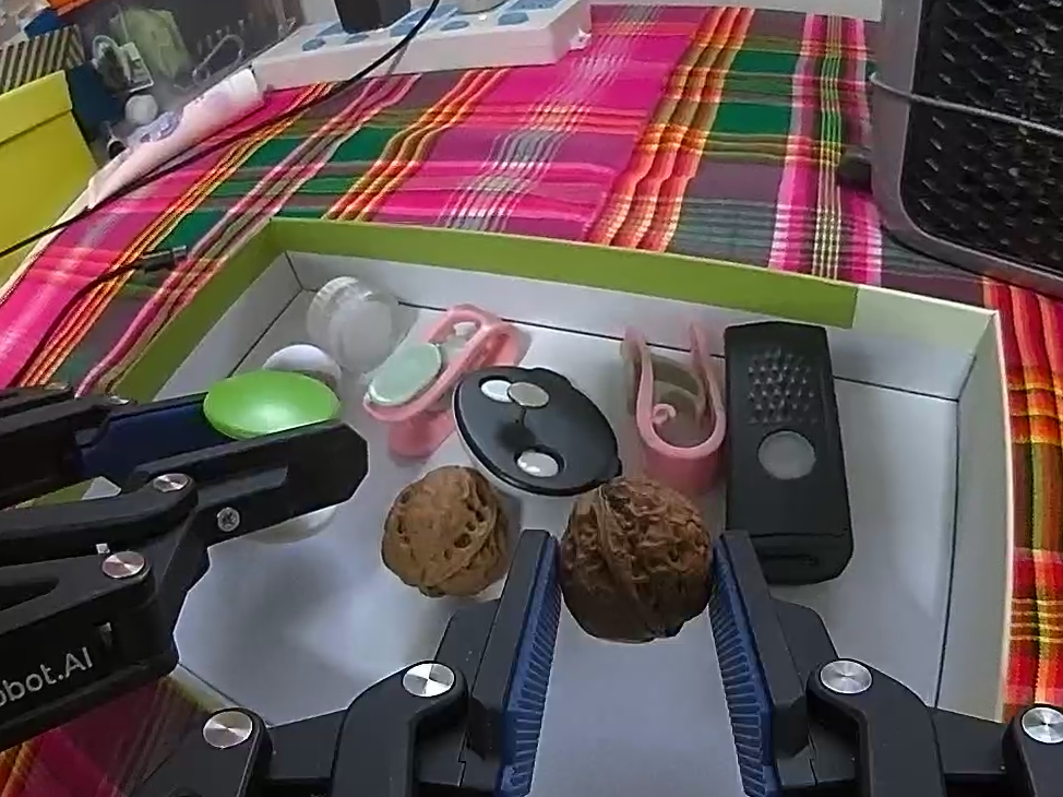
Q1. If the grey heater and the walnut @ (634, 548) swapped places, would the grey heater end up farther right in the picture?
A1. No.

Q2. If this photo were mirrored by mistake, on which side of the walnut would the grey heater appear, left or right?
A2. Left.

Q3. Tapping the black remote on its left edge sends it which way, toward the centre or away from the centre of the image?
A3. Away from the centre.

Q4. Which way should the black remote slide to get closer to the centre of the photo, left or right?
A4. Left.

